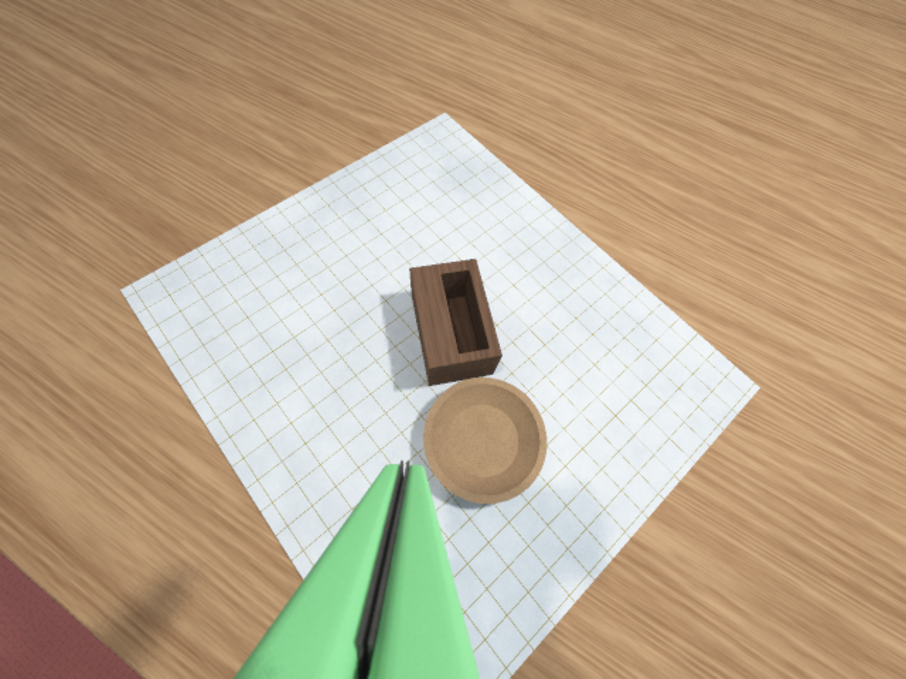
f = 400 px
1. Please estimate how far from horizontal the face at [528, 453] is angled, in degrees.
46
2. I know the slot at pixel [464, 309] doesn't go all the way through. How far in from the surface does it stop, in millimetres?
39
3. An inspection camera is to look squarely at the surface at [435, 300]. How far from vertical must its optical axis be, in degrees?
0
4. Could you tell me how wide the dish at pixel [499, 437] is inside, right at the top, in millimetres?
72
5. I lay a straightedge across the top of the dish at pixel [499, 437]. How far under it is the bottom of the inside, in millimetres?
12
